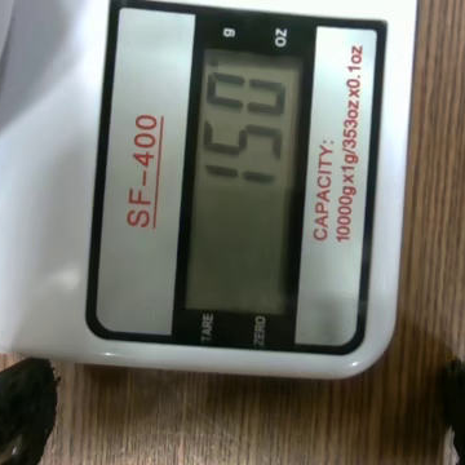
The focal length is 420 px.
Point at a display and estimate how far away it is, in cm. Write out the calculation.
Pixel: (247, 137)
Opposite edges: (234, 311), (253, 54)
Size in the image = √((253 − 234)² + (311 − 54)²) = 258 px
Physical size ≈ 5.2 cm
Distance = focal length × physical size ÷ size in the image = 420 × 5.2 ÷ 258 = 8.5 cm
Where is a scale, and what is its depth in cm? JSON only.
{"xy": [158, 231], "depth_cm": 8.4}
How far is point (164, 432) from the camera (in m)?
0.104
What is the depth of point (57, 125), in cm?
8.3
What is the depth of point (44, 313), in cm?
8.4
